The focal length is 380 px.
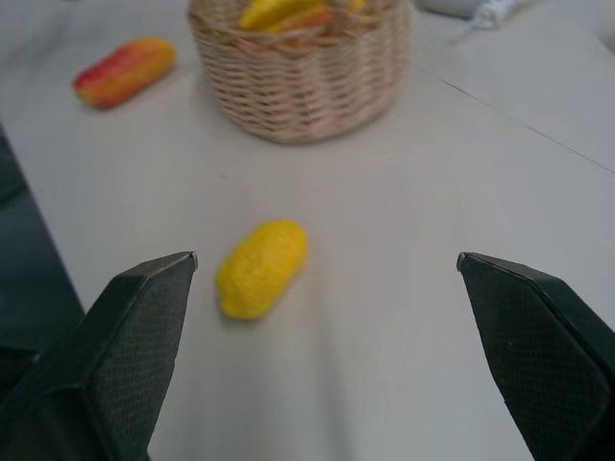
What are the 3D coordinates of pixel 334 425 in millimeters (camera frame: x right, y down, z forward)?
(19, 112, 215)

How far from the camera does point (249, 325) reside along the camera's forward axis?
0.257 m

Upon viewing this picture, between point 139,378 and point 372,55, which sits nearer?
point 139,378

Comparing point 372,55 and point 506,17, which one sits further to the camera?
point 506,17

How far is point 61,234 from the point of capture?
1.070 feet

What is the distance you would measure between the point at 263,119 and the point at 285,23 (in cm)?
11.1

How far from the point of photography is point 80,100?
45.1 cm

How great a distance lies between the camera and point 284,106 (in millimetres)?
316

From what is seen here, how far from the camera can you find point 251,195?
1.068ft

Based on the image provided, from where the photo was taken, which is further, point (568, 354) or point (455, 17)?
point (455, 17)

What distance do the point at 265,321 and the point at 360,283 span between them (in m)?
0.071

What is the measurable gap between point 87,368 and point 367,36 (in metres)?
0.296

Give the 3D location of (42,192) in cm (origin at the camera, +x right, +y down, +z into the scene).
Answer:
(-24.9, -3.5, 36.1)

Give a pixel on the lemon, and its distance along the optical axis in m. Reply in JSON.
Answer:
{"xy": [259, 265], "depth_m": 0.238}

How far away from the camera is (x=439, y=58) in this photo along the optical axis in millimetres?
415

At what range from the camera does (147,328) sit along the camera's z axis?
0.235ft

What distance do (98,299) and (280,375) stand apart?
0.609ft

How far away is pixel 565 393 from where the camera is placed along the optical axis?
6.2 cm
